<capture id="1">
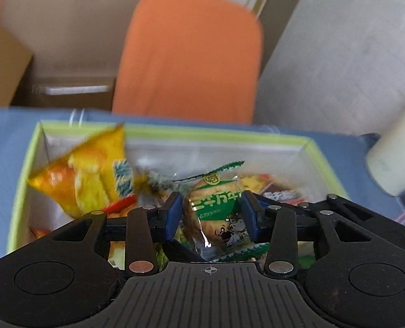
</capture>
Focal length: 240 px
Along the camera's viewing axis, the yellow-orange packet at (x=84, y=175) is 5.1 inches out.
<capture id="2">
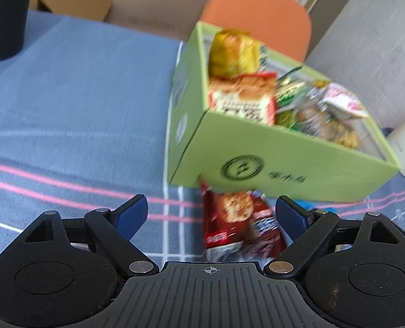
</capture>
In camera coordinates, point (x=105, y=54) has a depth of 10.8 inches.
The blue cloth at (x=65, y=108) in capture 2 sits 8.0 inches from the camera.
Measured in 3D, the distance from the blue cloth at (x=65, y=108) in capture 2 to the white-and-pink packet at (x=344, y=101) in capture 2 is 12.0 inches.
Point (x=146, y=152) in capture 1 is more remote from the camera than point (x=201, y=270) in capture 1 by 5.7 inches.
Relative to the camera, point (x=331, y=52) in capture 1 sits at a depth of 25.5 inches.
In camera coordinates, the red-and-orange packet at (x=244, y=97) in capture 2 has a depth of 8.0 inches.
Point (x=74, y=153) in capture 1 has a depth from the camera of 5.1 inches.
